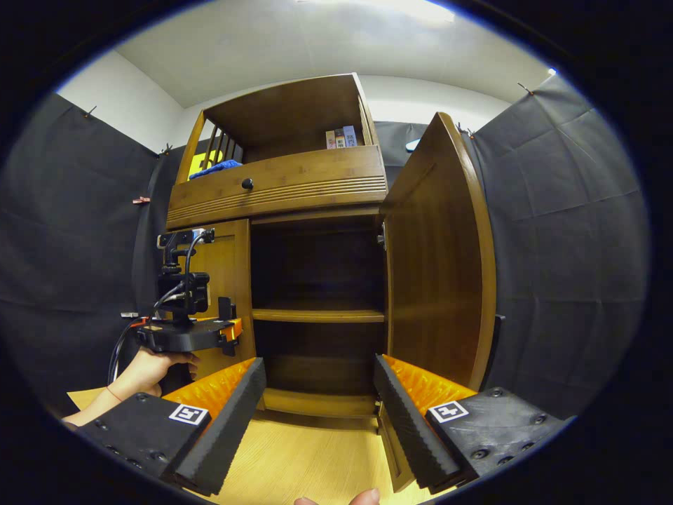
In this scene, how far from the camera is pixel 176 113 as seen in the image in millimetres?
1340

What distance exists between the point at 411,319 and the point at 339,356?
55.5 cm

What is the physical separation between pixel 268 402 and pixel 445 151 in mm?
630

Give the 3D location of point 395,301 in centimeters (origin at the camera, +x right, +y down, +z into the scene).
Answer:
(9.7, 9.0, 34.6)

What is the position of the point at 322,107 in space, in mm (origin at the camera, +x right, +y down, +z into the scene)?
(-36, -619, 680)

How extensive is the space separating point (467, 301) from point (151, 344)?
32.4cm

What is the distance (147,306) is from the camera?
2.771 ft

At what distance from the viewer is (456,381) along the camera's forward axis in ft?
0.394

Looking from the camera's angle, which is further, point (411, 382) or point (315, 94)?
point (315, 94)

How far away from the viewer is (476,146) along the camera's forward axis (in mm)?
951

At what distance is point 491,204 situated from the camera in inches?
35.59

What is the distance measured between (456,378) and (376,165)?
420 mm

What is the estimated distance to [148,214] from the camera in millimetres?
906

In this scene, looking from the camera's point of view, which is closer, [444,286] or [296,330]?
[444,286]

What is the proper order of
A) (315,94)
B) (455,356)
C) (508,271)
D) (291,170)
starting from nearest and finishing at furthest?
(455,356) → (291,170) → (315,94) → (508,271)

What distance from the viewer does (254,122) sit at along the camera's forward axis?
72.5 cm

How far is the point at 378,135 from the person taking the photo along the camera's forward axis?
1.051 meters
